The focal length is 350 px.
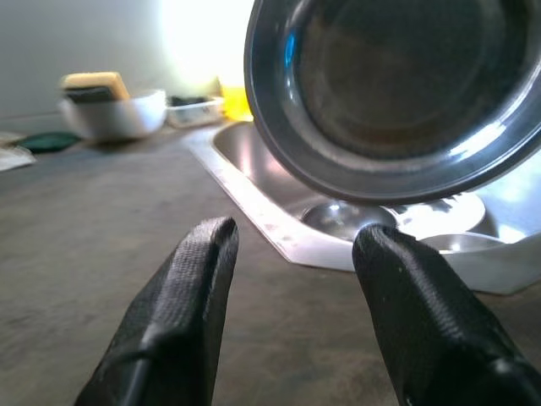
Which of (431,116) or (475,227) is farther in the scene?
(475,227)

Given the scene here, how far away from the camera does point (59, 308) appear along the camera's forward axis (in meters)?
0.175

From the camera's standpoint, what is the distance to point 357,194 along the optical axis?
8.07 inches

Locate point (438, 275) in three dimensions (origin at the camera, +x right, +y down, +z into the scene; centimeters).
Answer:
(3.3, 1.5, 6.8)

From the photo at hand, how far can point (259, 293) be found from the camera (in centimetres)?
17.5

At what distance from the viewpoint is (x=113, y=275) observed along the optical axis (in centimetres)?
19.8

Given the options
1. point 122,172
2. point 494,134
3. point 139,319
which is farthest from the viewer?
point 122,172

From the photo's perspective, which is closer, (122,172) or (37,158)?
(122,172)

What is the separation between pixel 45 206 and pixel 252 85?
0.206 metres

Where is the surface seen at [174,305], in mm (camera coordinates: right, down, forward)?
(-17, 18, 61)

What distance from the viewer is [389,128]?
0.739ft

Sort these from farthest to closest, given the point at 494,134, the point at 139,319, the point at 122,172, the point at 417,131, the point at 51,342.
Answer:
the point at 122,172
the point at 417,131
the point at 494,134
the point at 51,342
the point at 139,319

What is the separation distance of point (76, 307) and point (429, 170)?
0.687 ft

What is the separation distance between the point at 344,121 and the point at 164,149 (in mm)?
273

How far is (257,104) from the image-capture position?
9.53 inches

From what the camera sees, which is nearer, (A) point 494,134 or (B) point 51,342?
(B) point 51,342

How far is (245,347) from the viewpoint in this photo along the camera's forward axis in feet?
0.474

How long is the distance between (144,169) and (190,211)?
133 mm

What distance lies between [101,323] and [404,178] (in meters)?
0.181

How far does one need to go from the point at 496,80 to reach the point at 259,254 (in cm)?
16.7

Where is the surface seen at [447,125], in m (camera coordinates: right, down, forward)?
(0.106, -0.046, 0.207)

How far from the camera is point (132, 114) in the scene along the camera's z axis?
1.520 ft

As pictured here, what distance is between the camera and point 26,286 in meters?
0.193
